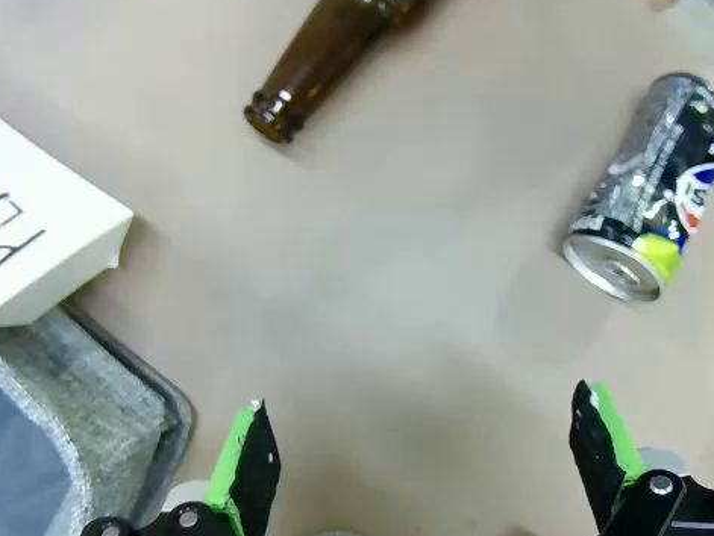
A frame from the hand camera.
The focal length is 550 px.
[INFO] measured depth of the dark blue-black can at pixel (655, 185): 220 mm.
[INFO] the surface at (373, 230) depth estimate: 256 mm.
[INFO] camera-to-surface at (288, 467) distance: 242 mm.
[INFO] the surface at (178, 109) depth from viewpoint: 259 mm.
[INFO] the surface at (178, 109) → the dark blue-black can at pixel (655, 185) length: 229 mm.
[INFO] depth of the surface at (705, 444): 250 mm.
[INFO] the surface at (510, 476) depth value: 245 mm.
